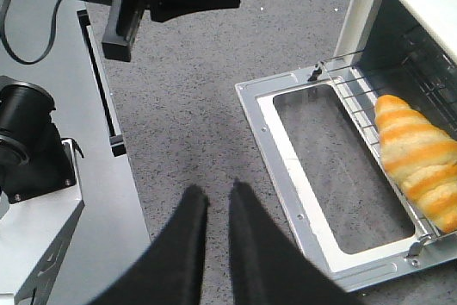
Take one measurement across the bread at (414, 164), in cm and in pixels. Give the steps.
Actual size ≈ 7.0 cm
Endpoints: (397, 183), (446, 133)
Size in the image = √((446 − 397)² + (183 − 133)²) = 70 px
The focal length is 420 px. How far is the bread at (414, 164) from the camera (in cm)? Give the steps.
Distance = focal length × actual size ÷ size in the image = 420 × 7.0 ÷ 70 = 42.0 cm
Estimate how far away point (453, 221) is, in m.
0.393
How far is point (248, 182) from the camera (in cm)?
52.0
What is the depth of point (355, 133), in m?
0.566
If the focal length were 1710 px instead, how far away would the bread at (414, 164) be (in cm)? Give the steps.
Distance = focal length × actual size ÷ size in the image = 1710 × 7.0 ÷ 70 = 171.0 cm
